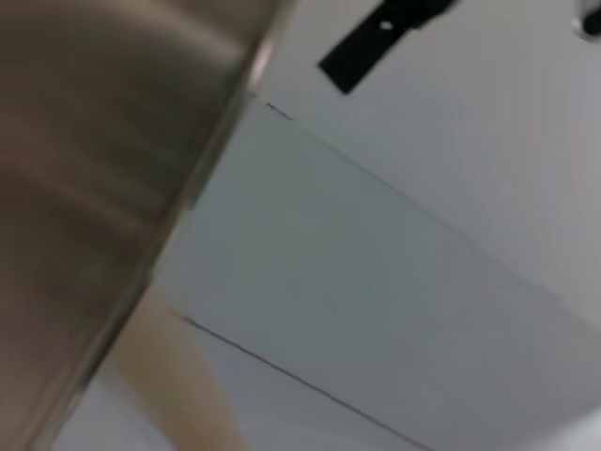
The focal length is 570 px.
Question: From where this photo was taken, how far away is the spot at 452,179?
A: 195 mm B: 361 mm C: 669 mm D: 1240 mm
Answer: C

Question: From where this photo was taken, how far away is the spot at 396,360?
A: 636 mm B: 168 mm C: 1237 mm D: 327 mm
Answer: A

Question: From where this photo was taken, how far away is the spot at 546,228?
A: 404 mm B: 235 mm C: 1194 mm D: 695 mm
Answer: D

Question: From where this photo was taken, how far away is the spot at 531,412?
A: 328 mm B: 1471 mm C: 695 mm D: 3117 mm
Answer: C

